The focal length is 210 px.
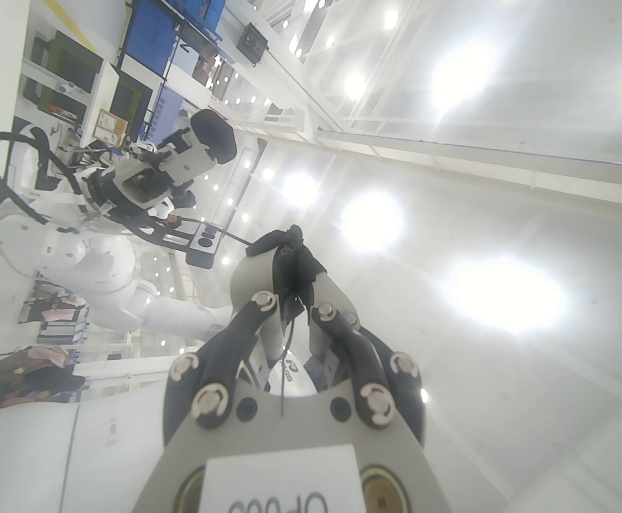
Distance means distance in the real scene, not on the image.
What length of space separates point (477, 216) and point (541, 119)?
39.81 inches

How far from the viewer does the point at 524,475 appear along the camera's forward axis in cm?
185.5

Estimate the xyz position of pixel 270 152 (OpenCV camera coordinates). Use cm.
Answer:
(-76.5, -278.5, 587.8)

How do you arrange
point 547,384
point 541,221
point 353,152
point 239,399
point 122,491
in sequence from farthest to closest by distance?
point 353,152 → point 541,221 → point 547,384 → point 122,491 → point 239,399

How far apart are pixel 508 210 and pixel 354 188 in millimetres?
2104

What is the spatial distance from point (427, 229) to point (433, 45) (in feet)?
8.396

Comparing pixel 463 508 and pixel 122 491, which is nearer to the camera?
pixel 122 491

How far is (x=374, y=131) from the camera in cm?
364.1

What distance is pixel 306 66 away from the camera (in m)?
4.829

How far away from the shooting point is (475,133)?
8.257 feet

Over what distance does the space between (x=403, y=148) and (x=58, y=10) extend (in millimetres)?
4274

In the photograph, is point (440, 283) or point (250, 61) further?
point (250, 61)

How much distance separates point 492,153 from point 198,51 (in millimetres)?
5788

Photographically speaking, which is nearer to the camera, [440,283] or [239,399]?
[239,399]

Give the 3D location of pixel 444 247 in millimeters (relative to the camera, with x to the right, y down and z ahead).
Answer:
(1756, -95, 2611)

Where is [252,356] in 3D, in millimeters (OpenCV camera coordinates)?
(-18, 40, 85)

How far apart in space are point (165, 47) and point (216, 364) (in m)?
6.568

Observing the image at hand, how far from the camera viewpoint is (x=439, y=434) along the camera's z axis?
2340 millimetres

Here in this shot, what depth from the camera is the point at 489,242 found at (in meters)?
2.316

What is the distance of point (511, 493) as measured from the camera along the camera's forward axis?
189.4cm

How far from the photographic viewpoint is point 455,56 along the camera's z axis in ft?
9.058

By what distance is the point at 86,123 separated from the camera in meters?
1.424

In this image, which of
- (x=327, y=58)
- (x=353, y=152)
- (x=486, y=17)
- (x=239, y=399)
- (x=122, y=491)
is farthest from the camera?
(x=327, y=58)
